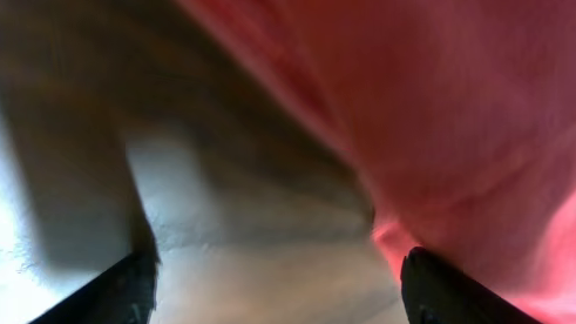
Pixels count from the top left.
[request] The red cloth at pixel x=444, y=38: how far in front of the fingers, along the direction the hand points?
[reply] 2 centimeters
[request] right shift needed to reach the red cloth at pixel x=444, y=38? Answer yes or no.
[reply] yes
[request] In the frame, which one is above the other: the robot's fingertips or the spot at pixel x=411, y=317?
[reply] the robot's fingertips
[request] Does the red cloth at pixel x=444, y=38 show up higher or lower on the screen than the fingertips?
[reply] higher
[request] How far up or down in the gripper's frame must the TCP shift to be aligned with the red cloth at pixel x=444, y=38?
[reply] up by 5 centimeters
